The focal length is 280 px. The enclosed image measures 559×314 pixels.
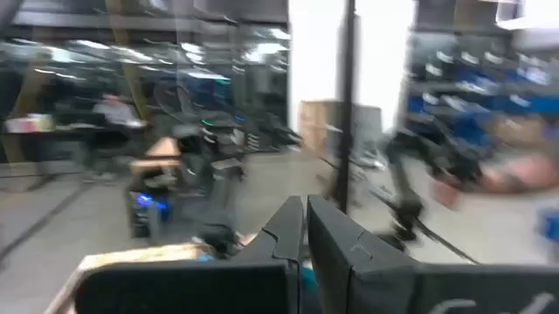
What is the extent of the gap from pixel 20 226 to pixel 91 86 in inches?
90.92

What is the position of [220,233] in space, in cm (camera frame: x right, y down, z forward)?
(-16.0, 19.5, 74.7)

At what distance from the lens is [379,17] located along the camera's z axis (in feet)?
12.780

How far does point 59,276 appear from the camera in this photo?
2011 millimetres

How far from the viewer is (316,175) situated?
13.646 ft

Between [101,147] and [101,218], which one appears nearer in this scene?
[101,218]

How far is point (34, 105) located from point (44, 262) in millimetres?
3021

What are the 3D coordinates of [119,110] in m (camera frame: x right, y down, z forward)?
(-2.351, -0.717, 4.076)

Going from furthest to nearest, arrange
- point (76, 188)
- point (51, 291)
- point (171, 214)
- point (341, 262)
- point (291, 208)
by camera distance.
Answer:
point (76, 188), point (171, 214), point (51, 291), point (291, 208), point (341, 262)

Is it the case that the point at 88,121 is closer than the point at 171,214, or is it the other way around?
the point at 171,214

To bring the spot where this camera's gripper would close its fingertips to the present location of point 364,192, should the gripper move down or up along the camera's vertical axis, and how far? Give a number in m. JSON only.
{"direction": "down", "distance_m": 0.395}

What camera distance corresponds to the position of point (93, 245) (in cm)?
238.8

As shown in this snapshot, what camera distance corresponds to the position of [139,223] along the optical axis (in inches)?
95.98

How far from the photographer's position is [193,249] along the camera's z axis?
77.8 centimetres

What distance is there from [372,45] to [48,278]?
433.3 cm

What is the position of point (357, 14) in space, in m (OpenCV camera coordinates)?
(0.184, -0.352, 0.679)

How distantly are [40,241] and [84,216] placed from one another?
469 millimetres

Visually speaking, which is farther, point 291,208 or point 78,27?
point 78,27

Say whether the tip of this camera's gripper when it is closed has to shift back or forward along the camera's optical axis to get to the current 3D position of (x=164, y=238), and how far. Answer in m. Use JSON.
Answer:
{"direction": "forward", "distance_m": 1.968}

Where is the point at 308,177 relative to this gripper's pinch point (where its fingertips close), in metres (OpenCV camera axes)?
(0.385, 0.237, 3.974)

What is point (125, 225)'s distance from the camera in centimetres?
271.2

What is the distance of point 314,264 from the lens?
9.0 cm

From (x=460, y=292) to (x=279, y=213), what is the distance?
57 millimetres

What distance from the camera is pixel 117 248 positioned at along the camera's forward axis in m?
2.352

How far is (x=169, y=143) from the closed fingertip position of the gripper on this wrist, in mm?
2666

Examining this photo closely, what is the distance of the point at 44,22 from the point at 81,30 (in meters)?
0.466

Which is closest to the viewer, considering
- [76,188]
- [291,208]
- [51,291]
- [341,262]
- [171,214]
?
[341,262]
